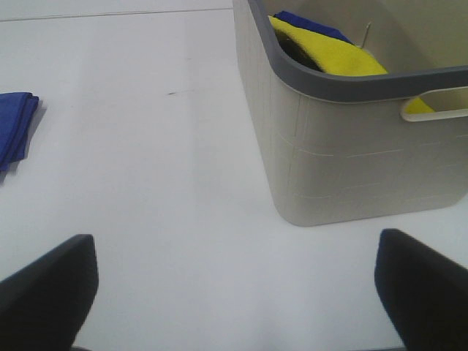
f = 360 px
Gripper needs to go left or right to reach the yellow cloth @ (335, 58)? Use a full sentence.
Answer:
To grasp the yellow cloth @ (335, 58), the jaws have to slide right.
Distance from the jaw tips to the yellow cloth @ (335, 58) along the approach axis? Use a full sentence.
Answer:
Projected onto the approach axis, the distance from the fingertips to the yellow cloth @ (335, 58) comes to 28.9 cm.
